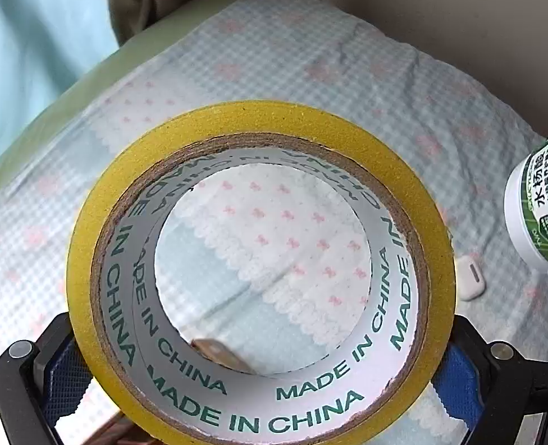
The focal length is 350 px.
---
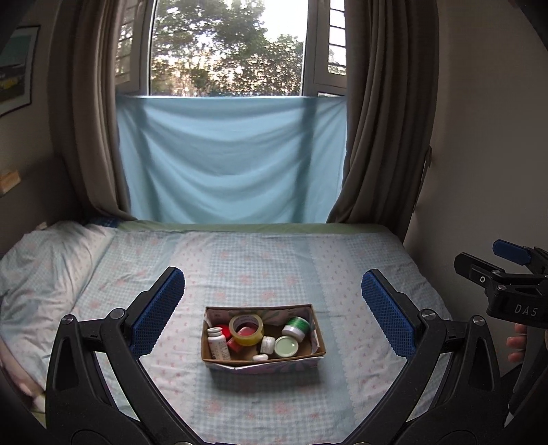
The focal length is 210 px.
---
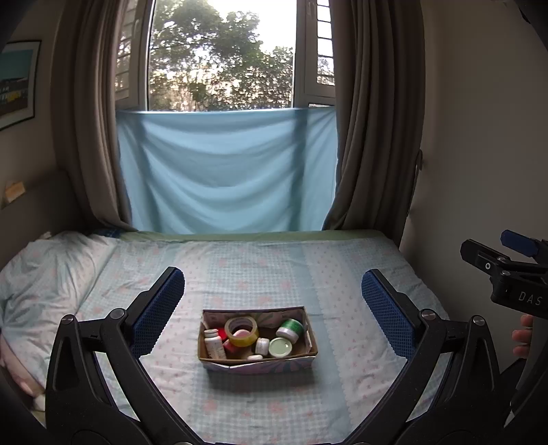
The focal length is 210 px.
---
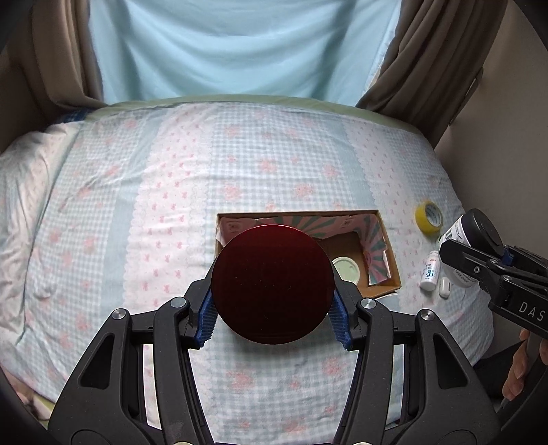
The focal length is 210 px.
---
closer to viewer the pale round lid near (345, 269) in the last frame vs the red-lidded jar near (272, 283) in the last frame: the red-lidded jar
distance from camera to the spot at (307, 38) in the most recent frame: 64.7 centimetres
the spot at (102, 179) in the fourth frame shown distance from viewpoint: 42.9 centimetres
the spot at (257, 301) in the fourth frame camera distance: 7.8 centimetres
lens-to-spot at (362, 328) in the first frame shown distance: 11.4 centimetres
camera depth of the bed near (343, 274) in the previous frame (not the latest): 82.5 centimetres
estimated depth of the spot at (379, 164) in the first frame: 7.6 centimetres
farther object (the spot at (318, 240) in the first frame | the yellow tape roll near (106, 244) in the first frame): the spot at (318, 240) in the first frame
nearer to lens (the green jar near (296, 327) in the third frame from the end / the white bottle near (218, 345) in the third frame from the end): the white bottle
